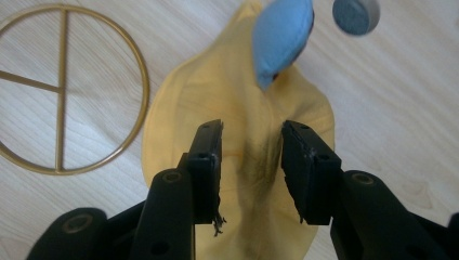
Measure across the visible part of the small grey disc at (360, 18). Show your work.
Physical span ~ 4.6 cm
Edge pixels: (333, 18), (379, 18)
Span in the image = 379 - 333 = 46 px
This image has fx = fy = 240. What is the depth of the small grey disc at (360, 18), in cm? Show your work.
Depth = focal length * physical span / span in the image = 240 * 4.6 / 46 = 24.0 cm
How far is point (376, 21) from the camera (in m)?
0.240
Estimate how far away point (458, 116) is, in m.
0.244
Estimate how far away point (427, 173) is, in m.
0.243
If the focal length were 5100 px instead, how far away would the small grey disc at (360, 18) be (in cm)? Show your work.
Depth = focal length * physical span / span in the image = 5100 * 4.6 / 46 = 510.0 cm
